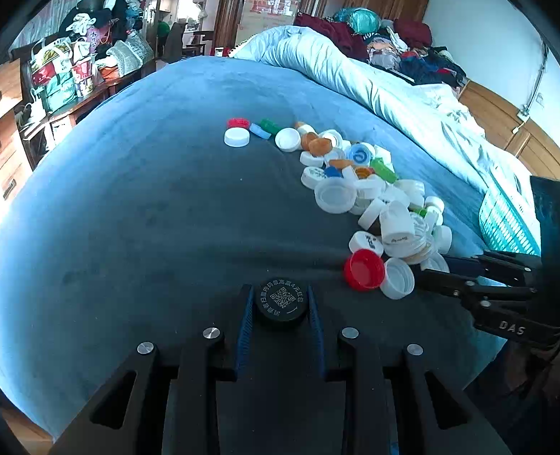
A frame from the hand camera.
The distance from the camera to pixel (280, 279) is 4.7 inches.
The distance from the camera to pixel (160, 138) is 9.5 inches.
The distance from the camera to pixel (257, 137) is 10.9 inches.
The distance from the camera to pixel (106, 355) is 3.2 inches.
The distance from the camera to pixel (144, 137) is 9.4 inches.
